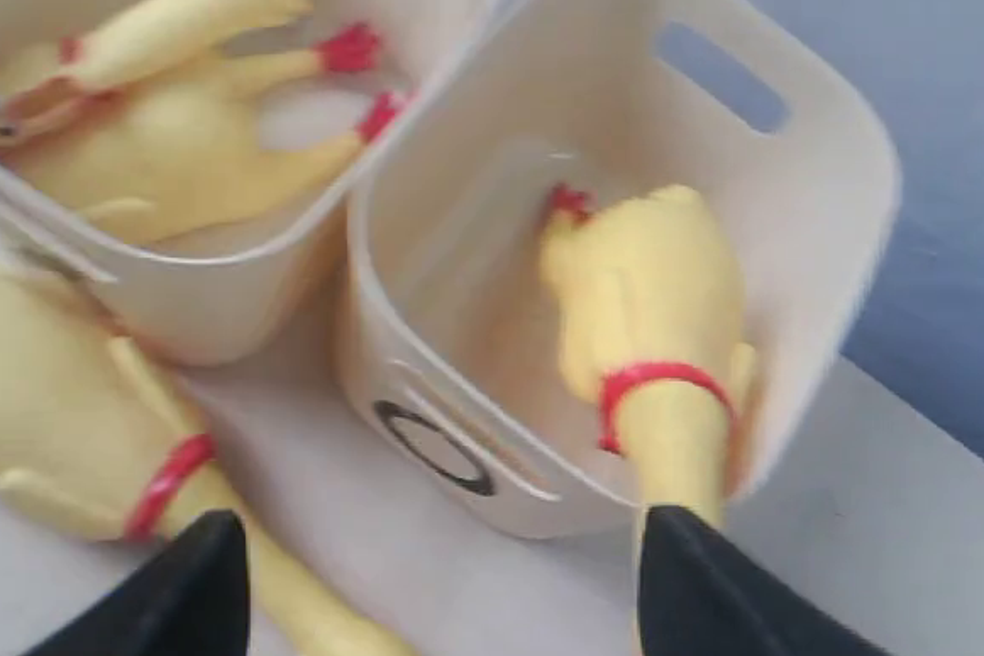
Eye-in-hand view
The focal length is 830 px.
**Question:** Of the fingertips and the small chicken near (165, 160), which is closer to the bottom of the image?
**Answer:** The fingertips

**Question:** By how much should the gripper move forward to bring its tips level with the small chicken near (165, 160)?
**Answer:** 10.7 in

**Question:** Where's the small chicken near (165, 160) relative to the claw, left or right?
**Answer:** Left

